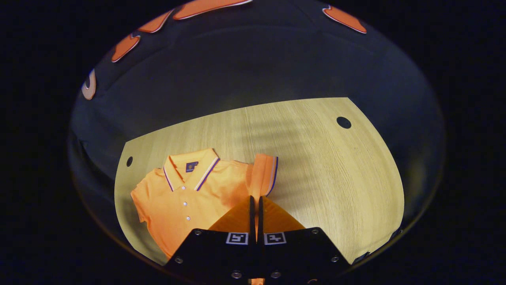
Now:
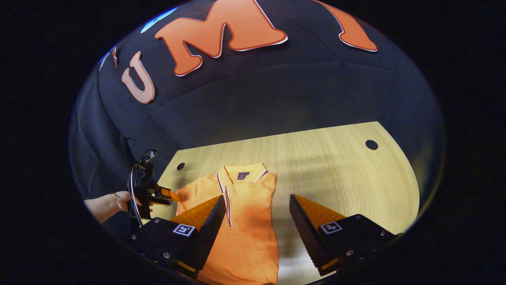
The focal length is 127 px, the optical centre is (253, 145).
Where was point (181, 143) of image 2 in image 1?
[128, 134]
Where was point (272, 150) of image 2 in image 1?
[223, 130]
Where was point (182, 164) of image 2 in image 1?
[131, 159]
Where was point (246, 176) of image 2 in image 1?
[195, 167]
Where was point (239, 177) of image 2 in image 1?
[188, 169]
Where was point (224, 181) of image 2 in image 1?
[171, 176]
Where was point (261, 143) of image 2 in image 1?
[210, 122]
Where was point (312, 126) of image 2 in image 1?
[271, 99]
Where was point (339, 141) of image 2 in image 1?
[305, 116]
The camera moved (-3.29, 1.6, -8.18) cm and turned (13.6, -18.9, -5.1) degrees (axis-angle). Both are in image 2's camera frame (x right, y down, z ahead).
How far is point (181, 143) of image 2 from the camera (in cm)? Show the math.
Same point in image 1: (128, 134)
Lens distortion: too large to triangulate
Estimated depth: about 62.1 cm
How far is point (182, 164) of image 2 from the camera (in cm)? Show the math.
Same point in image 1: (131, 159)
Lens distortion: too large to triangulate
Estimated depth: about 55.5 cm
